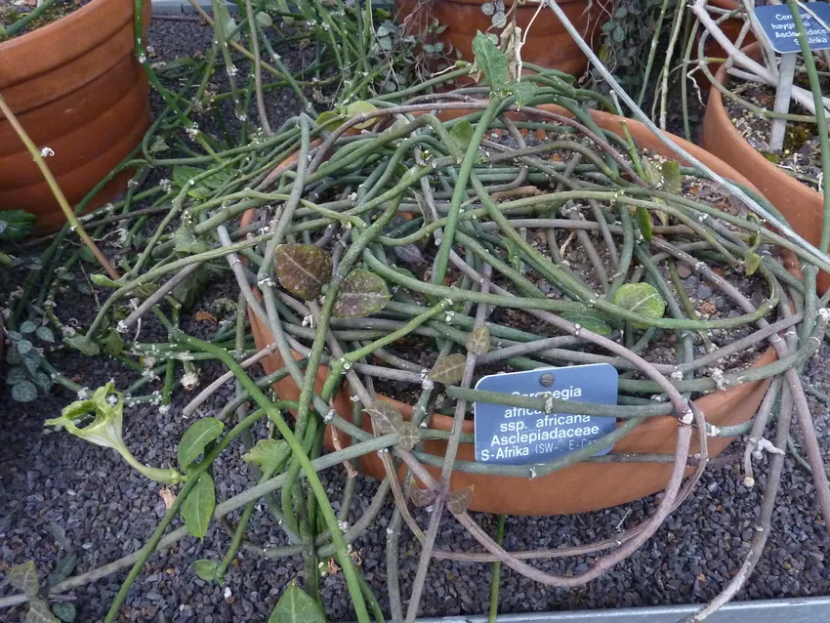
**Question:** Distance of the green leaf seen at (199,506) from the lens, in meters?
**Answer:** I'd estimate 0.517 m.

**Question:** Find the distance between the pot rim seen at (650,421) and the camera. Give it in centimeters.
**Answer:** I'd say 52.0 cm.

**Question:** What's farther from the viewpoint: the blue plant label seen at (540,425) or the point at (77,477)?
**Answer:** The farther one is the point at (77,477).

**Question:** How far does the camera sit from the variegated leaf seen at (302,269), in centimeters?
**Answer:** Maybe 52.5 cm.

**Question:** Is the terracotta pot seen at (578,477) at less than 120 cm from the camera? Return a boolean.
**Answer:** true

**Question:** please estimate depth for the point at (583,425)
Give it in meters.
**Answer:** The depth is 0.514 m.

